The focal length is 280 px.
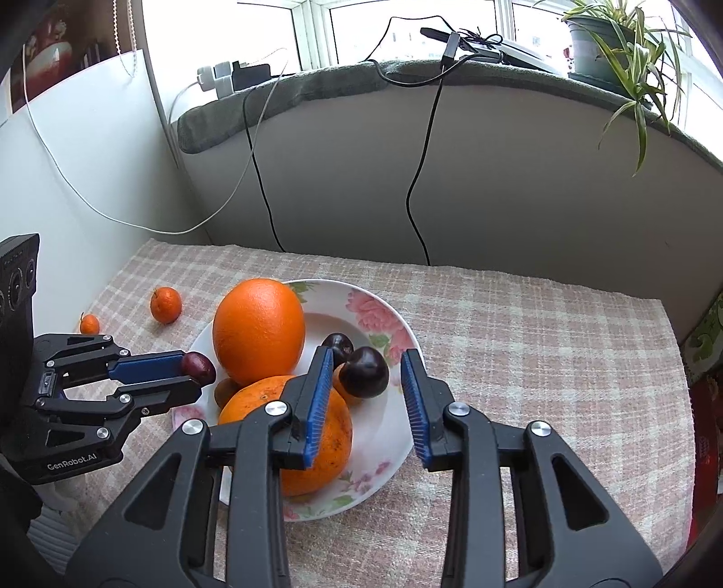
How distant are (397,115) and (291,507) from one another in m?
0.369

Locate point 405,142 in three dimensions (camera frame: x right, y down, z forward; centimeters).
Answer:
(5.0, -17.3, 30.1)

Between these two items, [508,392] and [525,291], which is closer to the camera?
[508,392]

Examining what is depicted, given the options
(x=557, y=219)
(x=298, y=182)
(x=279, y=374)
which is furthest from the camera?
(x=298, y=182)

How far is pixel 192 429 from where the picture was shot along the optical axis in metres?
0.063

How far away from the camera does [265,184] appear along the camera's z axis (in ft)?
1.322

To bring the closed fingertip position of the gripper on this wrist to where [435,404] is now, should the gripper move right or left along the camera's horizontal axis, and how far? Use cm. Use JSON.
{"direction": "right", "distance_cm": 2.2}

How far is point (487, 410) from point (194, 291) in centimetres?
32.4

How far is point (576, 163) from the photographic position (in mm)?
237

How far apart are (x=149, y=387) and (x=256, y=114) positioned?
36.6 centimetres

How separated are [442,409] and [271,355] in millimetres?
110

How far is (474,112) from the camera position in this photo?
25.1 cm

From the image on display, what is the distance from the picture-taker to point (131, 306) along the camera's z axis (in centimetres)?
29.1

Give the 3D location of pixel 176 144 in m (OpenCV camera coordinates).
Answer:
(-0.383, -0.287, 0.418)

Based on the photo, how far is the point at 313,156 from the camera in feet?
1.143

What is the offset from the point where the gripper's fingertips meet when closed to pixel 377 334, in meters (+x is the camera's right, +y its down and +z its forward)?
(0.008, -0.003, 0.063)

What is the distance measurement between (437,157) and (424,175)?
1.16 inches

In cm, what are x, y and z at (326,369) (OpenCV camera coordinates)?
(-1.5, 3.2, 10.4)

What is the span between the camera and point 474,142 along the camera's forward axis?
27.5 cm

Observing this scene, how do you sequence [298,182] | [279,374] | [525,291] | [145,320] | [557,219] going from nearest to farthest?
[279,374]
[525,291]
[145,320]
[557,219]
[298,182]

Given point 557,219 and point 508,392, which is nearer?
point 508,392

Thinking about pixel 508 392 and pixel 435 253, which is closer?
pixel 508 392

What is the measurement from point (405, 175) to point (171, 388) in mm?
329

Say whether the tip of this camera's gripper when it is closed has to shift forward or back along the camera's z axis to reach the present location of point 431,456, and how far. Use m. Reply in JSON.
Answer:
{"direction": "back", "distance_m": 0.065}

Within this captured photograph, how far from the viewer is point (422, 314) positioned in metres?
0.230

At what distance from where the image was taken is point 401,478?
0.139m

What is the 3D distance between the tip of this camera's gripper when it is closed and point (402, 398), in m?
0.044
